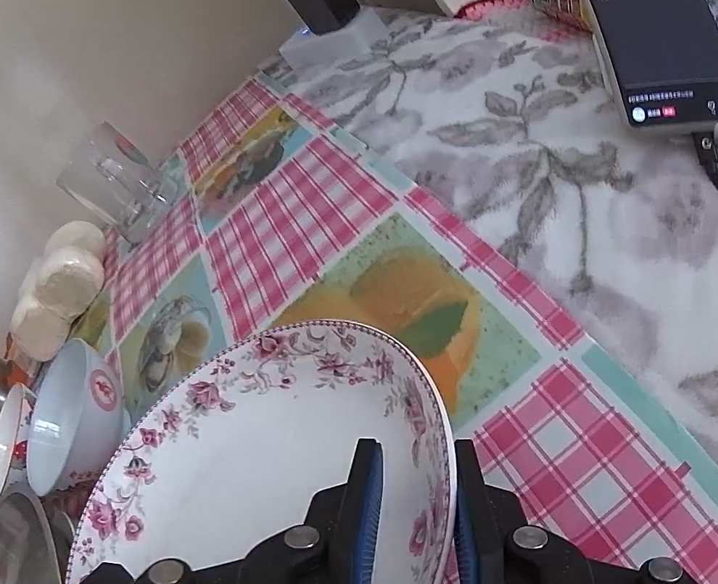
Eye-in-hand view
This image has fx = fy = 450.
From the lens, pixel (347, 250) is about 235 mm away.
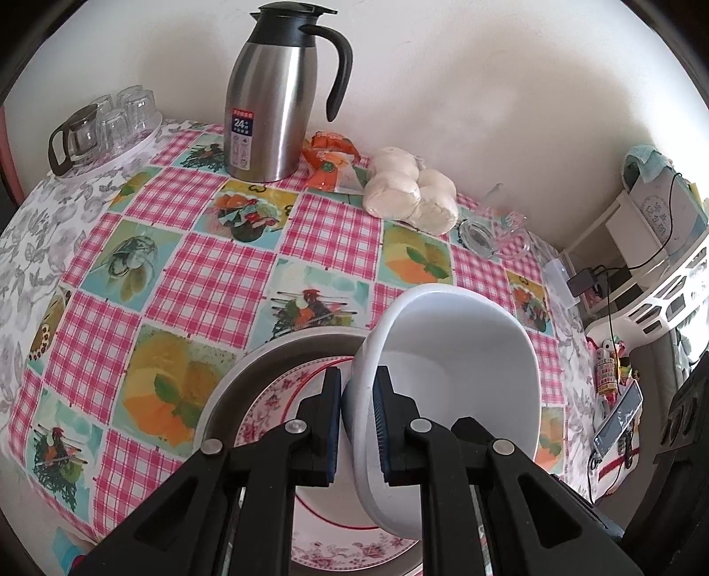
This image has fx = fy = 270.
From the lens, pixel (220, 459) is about 60 mm away.
